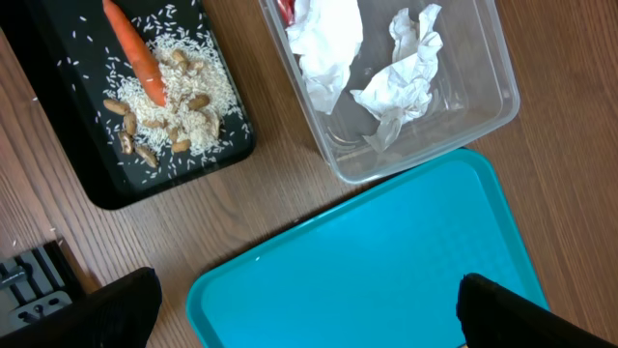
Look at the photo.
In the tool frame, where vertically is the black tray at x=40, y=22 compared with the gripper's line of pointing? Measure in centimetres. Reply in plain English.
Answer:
Nudge it 7.2 centimeters up.
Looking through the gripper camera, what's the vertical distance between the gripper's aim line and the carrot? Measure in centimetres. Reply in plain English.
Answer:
Should be 3.4 centimeters up.
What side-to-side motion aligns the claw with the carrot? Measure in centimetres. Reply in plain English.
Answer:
Best guess: 17.0 centimeters left.
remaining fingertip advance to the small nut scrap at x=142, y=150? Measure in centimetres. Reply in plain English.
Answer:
It's 25.6 centimeters.
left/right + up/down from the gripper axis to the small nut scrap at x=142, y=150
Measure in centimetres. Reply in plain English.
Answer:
Move 18.9 centimeters left and 5.7 centimeters down.
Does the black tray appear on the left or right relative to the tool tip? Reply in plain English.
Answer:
Left!
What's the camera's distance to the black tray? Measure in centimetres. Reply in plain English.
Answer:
Somewhere near 32.9 centimeters.
